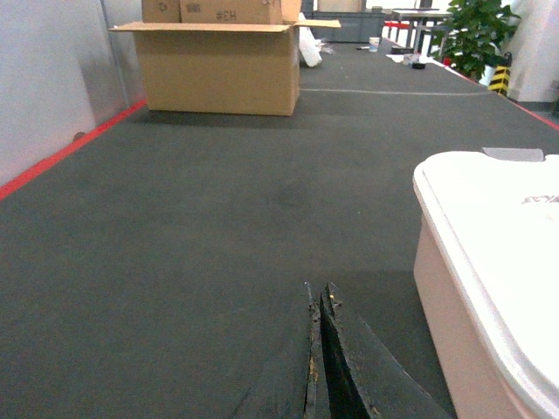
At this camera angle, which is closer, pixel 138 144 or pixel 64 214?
pixel 64 214

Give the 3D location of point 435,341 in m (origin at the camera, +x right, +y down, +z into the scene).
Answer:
(0.152, 0.127, 0.360)

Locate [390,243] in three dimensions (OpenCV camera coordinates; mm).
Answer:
(157, 39, 532)

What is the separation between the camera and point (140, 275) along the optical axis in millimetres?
471

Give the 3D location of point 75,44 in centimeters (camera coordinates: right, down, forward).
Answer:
(-55.0, -45.4, 91.2)

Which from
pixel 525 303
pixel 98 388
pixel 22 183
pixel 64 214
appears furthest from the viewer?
pixel 22 183

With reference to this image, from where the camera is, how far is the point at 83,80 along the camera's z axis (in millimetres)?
950

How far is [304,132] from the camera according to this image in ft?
3.178

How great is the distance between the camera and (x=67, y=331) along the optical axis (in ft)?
1.289

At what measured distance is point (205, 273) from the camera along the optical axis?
475mm

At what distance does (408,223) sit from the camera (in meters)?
0.581

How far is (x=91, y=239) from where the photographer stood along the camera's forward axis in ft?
1.775

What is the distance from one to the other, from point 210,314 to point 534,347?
0.322 m

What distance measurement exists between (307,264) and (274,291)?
69 mm

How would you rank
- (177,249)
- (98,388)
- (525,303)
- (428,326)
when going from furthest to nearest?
(177,249), (428,326), (98,388), (525,303)

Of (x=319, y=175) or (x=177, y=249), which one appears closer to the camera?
(x=177, y=249)

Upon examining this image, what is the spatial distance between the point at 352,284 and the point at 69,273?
1.246 feet

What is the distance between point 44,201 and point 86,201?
0.075m

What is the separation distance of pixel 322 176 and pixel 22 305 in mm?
538

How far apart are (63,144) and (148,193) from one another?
0.390m

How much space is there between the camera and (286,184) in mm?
702

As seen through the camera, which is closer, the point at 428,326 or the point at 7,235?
the point at 428,326

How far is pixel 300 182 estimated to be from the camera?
0.710m
